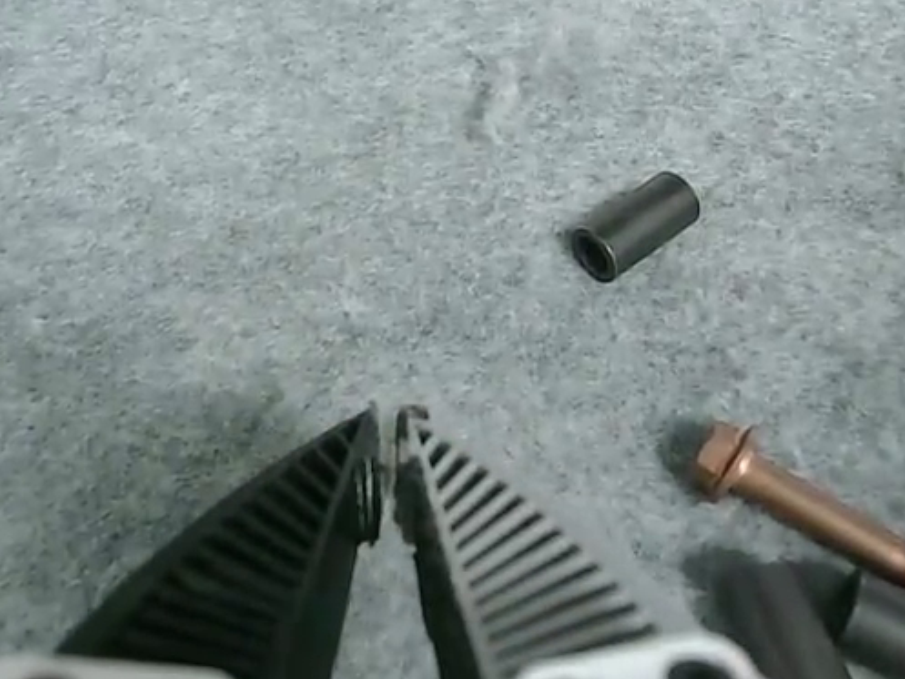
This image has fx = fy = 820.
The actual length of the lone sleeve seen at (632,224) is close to 3.8 cm.
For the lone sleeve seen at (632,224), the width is 2.0 cm.
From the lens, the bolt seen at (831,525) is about 18.0 cm away.
